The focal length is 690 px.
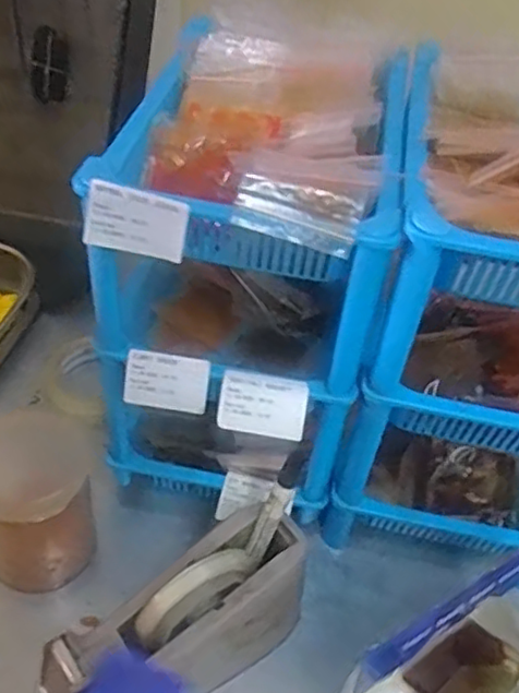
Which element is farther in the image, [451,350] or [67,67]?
[67,67]

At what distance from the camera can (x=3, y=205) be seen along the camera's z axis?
3.299 ft

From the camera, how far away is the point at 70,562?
0.56m

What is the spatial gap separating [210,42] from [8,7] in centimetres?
45.1

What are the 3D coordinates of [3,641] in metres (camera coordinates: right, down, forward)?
(-0.205, 0.236, 0.551)

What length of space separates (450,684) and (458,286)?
0.29m

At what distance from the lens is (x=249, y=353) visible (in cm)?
60.6

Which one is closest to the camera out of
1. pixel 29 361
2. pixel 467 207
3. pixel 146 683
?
pixel 146 683

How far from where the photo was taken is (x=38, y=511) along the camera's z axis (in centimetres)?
49.7

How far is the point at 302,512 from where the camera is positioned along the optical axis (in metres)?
0.60

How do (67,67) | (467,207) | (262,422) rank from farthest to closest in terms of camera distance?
(67,67) > (262,422) > (467,207)

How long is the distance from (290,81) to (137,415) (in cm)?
32.6

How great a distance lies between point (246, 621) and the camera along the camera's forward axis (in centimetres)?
49.2

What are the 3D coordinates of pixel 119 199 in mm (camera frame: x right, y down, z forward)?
(-82, -87, 402)

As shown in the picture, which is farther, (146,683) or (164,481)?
(164,481)

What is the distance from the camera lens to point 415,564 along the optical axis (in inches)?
24.07

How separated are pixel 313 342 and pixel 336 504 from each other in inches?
5.41

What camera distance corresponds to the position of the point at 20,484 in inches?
20.21

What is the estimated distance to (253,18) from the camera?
563 mm

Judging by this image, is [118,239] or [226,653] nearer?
[118,239]

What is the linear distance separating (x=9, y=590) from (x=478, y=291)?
444 mm

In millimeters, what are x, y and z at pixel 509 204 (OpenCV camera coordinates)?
(158, -90, 435)

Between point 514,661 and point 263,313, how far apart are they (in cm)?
32.8
